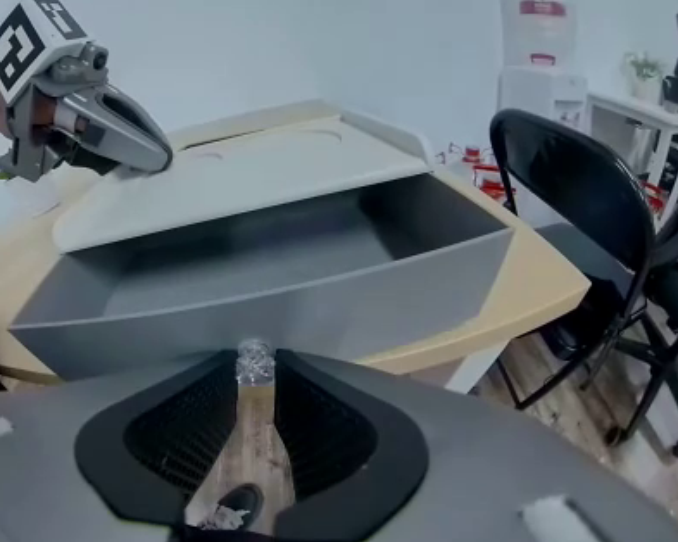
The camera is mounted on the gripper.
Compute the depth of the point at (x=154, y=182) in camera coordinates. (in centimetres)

15.9 centimetres.

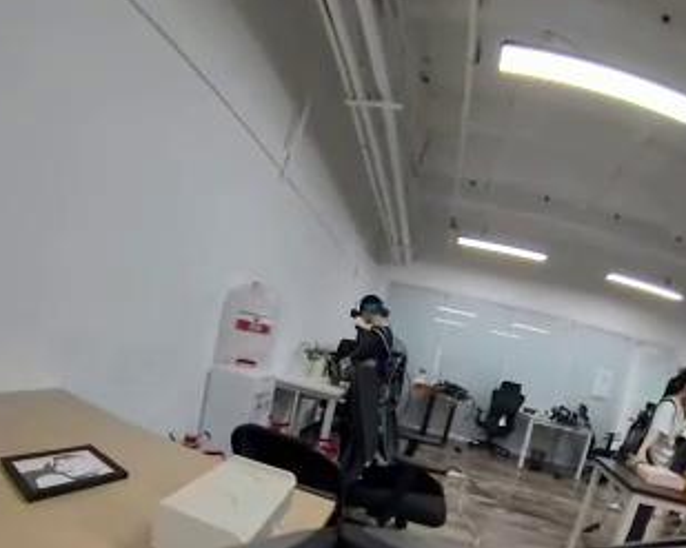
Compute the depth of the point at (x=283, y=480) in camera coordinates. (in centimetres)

51.9 centimetres.

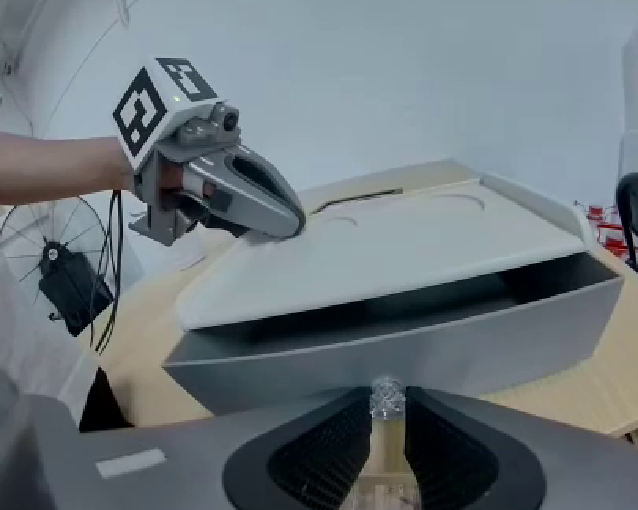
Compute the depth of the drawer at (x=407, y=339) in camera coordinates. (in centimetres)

9.3 centimetres.

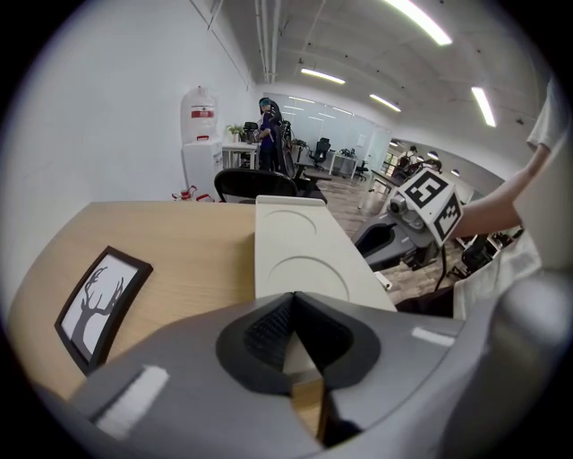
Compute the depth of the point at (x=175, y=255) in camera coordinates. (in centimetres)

19.3 centimetres.

